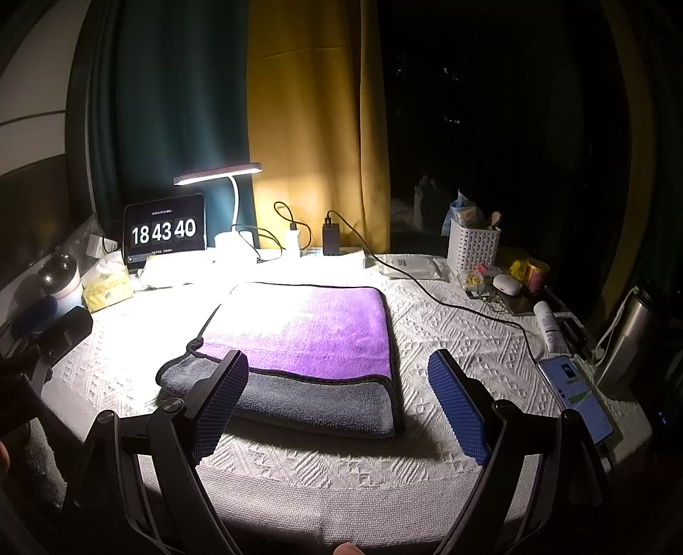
larger camera distance the white basket @ x=471, y=245 or the point at x=156, y=447:
white basket @ x=471, y=245
farthest of the point at x=340, y=72 and the point at x=258, y=357:
point at x=340, y=72
distance camera to the point at x=540, y=322 (m):
0.358
